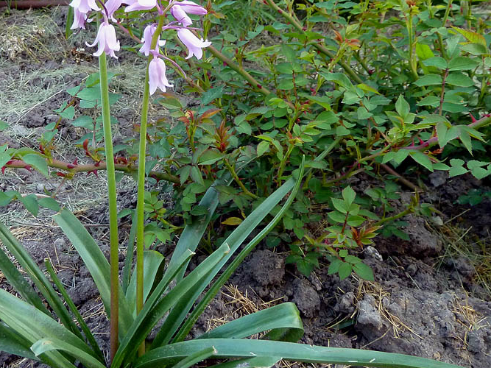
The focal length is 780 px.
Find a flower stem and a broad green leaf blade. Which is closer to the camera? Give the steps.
Flower stem: at (109, 138), depth ≈ 52.3 cm
Broad green leaf blade: at (240, 257), depth ≈ 58.0 cm
Depths: 52.3 < 58.0
Closer: flower stem
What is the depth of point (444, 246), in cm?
75.8
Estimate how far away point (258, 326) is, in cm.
56.0
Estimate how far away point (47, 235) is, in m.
0.775
